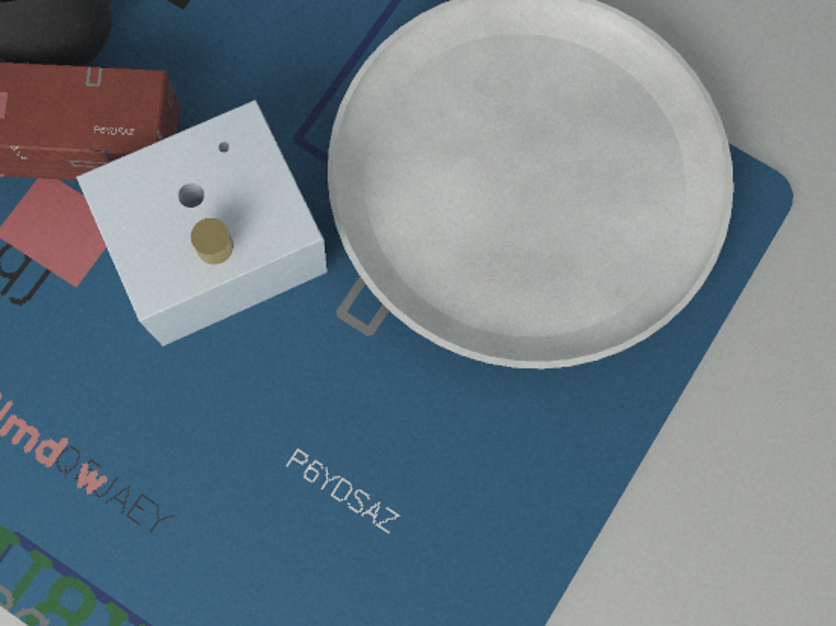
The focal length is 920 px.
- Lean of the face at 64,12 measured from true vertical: 1°
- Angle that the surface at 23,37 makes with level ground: 89°
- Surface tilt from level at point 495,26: 23°
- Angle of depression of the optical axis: 75°
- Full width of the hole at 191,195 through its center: 0.01 m
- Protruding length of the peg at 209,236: 0.01 m
